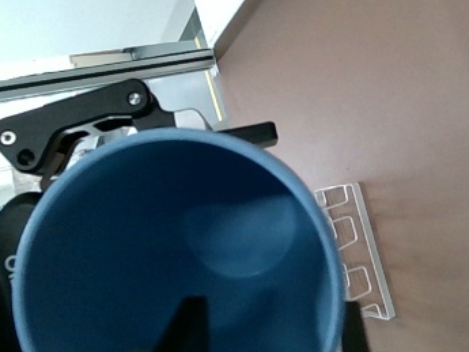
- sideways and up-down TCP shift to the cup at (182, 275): 3.5 cm to the left; 0.5 cm up
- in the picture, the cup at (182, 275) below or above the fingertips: above
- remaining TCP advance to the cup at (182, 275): 3.3 cm
